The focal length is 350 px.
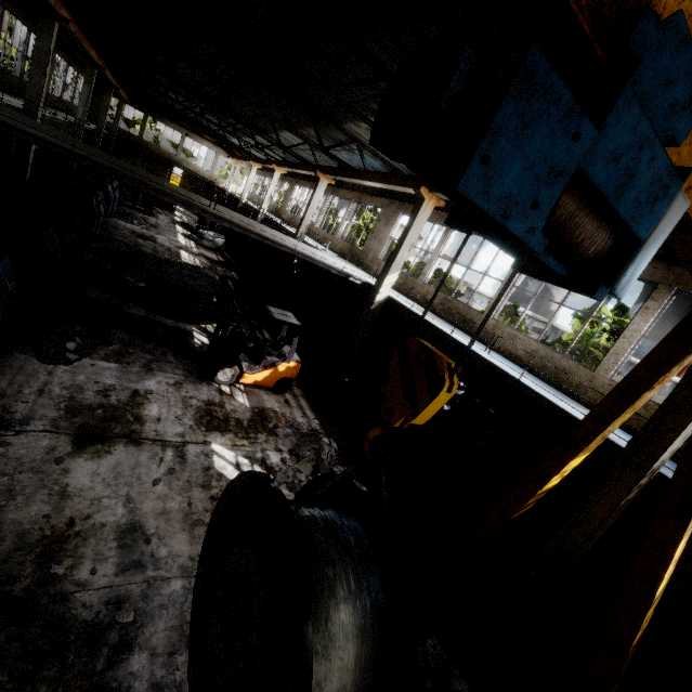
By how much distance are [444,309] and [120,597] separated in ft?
41.8

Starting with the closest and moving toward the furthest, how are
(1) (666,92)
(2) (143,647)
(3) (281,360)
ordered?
(1) (666,92) → (2) (143,647) → (3) (281,360)

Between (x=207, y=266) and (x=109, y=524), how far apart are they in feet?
61.1

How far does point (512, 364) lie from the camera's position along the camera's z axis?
10.8m

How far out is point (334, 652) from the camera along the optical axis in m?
2.18

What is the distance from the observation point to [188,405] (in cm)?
848

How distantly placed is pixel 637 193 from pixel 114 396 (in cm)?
897

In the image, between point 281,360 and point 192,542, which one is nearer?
point 192,542

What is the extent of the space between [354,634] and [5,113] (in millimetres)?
15005

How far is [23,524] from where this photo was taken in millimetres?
4645

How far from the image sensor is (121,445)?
6.52 meters

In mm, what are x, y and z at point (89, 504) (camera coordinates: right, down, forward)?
(-3898, 2400, 5277)

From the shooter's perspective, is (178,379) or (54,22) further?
(54,22)

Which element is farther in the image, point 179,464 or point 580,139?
point 179,464

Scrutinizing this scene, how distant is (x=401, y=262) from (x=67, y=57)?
32.8 m

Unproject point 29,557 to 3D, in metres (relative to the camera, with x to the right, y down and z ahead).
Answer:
(-3.97, 2.65, 4.36)

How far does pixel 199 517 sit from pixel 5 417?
374 cm

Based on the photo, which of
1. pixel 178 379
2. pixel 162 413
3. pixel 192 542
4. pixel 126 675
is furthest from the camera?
pixel 178 379

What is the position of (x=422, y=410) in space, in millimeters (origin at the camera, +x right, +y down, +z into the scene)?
(466, 391, 2092)

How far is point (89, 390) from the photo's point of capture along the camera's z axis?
742cm

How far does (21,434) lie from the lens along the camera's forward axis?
579 cm

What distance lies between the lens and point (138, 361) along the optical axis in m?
9.18

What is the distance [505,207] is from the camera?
1508 mm
